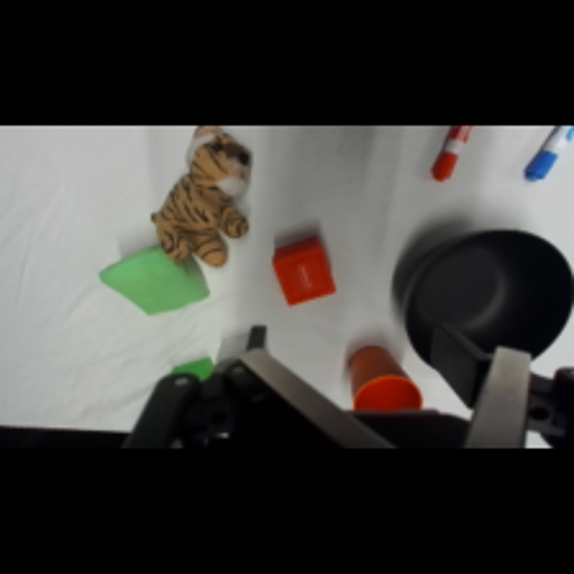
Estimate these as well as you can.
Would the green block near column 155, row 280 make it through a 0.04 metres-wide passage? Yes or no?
no
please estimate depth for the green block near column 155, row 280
0.347 metres
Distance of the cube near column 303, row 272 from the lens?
0.338 metres
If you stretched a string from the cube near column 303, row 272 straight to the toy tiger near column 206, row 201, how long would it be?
0.124 metres
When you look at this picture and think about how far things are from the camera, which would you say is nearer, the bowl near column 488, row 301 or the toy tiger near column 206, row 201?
the toy tiger
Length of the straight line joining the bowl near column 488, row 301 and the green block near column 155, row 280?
0.404 metres
